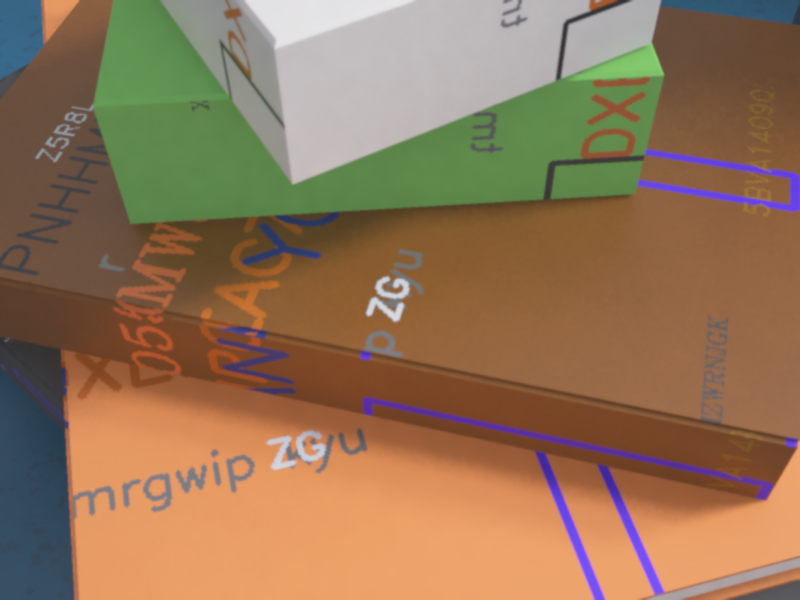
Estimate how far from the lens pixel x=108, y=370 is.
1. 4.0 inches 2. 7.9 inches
2.
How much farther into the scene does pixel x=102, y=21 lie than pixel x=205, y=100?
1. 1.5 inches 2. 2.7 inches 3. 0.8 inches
2.
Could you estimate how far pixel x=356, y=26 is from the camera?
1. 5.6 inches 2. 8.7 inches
1.
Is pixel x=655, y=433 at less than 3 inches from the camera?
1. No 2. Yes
1.
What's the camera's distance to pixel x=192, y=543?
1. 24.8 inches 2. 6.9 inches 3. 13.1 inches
2.
